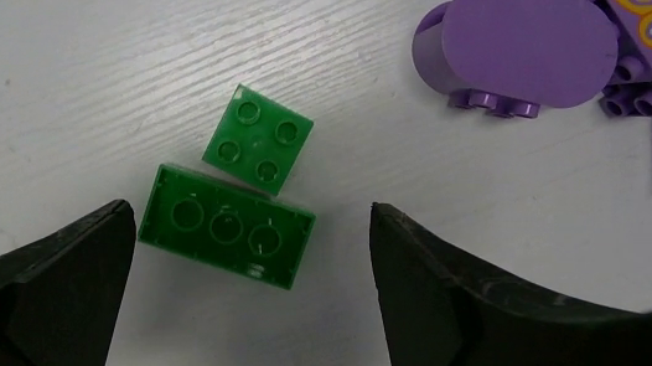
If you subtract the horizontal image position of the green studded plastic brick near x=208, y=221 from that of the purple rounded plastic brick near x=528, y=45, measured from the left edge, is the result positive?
yes
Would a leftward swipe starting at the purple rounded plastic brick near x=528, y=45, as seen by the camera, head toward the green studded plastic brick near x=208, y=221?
yes
